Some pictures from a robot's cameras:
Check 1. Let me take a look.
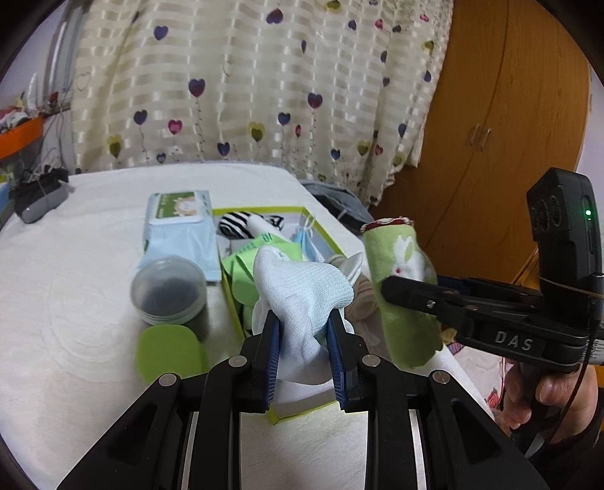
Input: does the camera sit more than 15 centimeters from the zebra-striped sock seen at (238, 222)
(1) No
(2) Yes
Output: (2)
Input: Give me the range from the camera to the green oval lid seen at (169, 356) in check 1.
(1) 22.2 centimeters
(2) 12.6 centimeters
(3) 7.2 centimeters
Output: (2)
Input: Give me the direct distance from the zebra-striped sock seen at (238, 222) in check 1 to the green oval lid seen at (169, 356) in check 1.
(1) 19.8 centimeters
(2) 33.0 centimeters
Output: (1)
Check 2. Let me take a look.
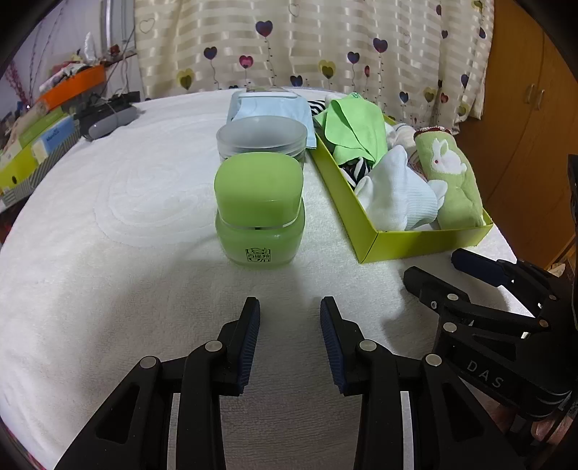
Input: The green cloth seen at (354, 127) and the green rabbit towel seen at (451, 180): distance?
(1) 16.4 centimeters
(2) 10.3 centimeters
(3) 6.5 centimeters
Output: (2)
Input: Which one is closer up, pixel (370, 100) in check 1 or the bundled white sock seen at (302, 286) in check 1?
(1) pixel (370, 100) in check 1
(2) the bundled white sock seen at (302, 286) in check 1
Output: (2)
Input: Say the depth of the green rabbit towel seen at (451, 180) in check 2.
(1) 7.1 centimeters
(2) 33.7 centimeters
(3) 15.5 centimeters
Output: (3)
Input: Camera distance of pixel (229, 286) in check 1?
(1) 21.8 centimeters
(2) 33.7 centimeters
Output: (1)
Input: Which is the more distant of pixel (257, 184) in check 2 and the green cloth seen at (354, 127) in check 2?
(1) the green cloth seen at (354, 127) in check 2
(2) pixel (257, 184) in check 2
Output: (1)
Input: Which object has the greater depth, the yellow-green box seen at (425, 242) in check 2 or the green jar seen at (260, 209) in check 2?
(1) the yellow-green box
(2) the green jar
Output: (1)
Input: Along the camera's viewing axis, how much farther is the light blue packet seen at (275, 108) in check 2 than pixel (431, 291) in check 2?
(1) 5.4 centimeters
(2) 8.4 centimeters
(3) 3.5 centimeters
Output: (2)
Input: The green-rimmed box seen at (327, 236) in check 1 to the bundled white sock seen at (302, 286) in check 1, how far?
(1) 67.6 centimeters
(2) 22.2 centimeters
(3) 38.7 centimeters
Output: (2)
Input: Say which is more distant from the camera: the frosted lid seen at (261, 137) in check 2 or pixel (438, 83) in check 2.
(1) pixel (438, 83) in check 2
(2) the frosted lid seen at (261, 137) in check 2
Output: (1)
